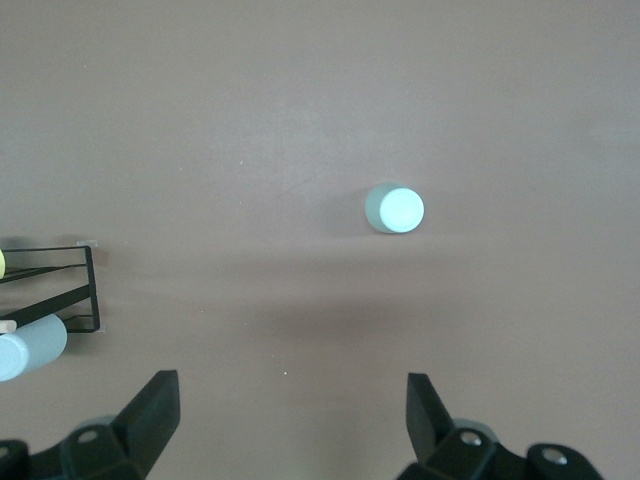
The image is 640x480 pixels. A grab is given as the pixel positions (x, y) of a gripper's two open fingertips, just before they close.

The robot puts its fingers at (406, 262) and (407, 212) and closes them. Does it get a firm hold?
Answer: No

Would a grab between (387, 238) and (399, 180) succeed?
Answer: Yes

